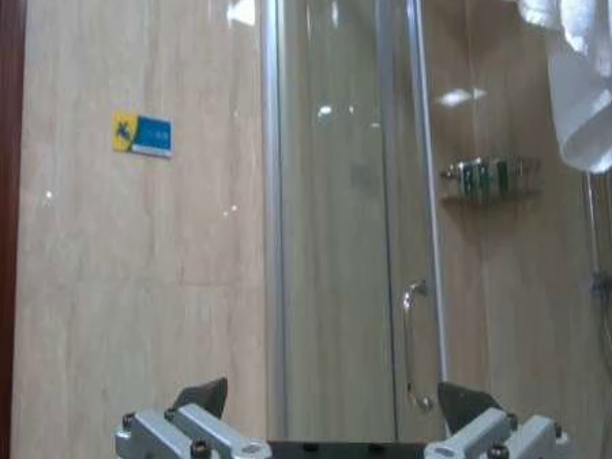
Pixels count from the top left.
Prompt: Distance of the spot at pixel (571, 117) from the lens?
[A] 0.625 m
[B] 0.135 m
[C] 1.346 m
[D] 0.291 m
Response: [A]

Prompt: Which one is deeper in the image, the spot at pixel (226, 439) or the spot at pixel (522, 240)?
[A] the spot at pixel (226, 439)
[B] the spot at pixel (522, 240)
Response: [B]

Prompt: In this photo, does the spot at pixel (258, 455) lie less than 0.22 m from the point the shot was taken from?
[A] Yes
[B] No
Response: [A]

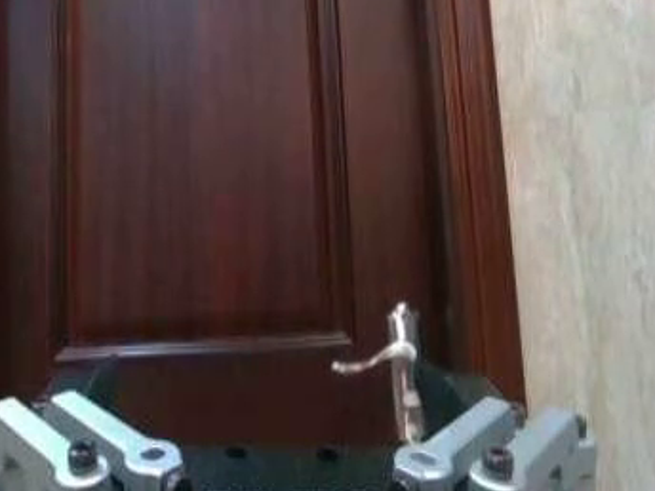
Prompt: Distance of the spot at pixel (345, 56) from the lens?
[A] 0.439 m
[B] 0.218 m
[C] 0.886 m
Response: [C]

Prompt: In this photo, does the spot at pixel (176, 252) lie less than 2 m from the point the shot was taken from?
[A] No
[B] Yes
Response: [B]

